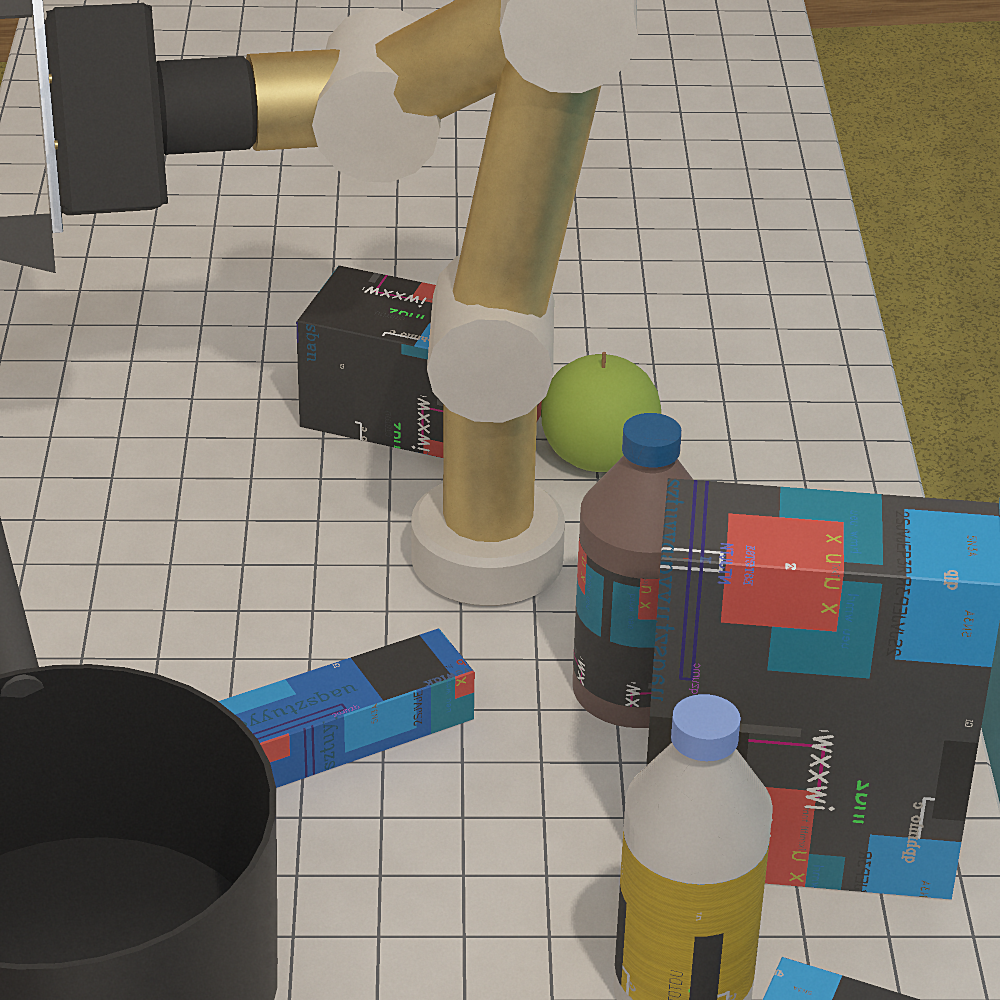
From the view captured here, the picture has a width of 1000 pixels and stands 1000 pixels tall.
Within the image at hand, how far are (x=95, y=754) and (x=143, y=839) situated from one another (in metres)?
0.058

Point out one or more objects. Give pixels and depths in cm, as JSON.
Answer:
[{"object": "box", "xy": [837, 666], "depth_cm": 124.6}]

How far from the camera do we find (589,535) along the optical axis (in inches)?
54.00

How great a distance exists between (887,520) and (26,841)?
463 millimetres

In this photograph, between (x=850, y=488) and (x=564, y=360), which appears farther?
(x=564, y=360)

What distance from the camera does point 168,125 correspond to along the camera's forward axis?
1.383m

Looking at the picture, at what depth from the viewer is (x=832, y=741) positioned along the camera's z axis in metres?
1.274

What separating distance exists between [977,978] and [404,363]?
524 mm

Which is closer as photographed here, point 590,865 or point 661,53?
point 590,865

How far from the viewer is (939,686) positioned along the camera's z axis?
4.090ft

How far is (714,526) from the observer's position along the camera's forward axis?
1237 millimetres

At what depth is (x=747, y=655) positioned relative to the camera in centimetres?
124.7

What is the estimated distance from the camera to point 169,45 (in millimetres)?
2049

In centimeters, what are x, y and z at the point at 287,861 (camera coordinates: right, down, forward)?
(-10.8, 18.4, 134.3)

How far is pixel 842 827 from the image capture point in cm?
130.7

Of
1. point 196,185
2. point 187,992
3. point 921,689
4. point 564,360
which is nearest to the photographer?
point 187,992

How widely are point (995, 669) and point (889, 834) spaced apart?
47.64 inches

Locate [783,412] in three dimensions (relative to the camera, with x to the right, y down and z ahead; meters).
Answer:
(0.179, -0.055, 1.668)
